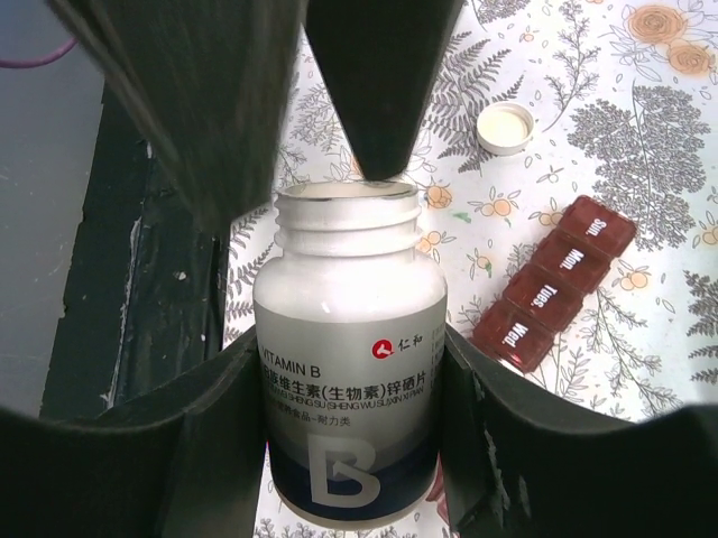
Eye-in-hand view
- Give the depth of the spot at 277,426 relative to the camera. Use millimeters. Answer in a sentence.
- The spot at 277,426 is at a depth of 110mm.
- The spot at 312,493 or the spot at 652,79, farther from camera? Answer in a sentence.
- For the spot at 312,493 versus the spot at 652,79, the deeper object is the spot at 652,79.
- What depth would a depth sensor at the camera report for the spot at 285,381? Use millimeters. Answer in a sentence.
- The distance between the camera and the spot at 285,381 comes out to 103mm.
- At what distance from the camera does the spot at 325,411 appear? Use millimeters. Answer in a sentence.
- In camera coordinates, the spot at 325,411 has a depth of 100mm.
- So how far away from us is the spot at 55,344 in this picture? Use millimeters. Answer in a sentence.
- The distance between the camera and the spot at 55,344 comes out to 318mm.
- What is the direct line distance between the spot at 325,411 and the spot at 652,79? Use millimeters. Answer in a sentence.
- The Euclidean distance from the spot at 325,411 to the spot at 652,79 measures 355mm.
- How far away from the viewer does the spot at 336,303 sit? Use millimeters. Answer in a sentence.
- The camera is separated from the spot at 336,303 by 94mm.
